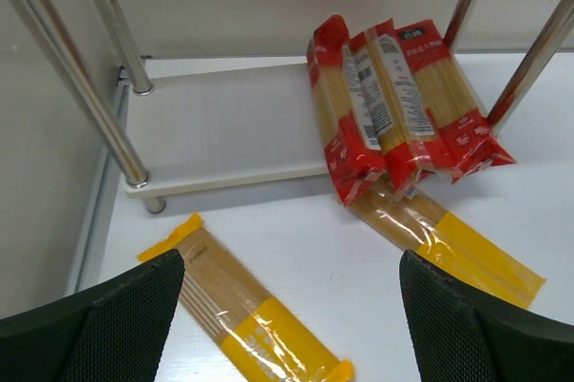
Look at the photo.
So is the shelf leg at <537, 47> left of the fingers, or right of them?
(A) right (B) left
(A)

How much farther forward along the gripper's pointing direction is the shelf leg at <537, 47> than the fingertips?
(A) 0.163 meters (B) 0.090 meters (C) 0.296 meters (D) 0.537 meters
(C)

